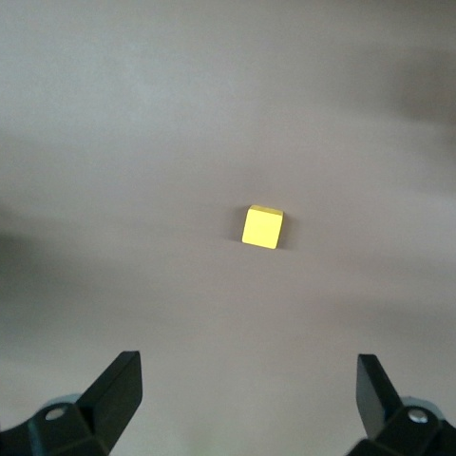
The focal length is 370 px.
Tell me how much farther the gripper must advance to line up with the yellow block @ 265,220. Approximately 357mm.
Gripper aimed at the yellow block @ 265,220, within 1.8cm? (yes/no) No.
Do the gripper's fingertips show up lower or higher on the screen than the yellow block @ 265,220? Lower.
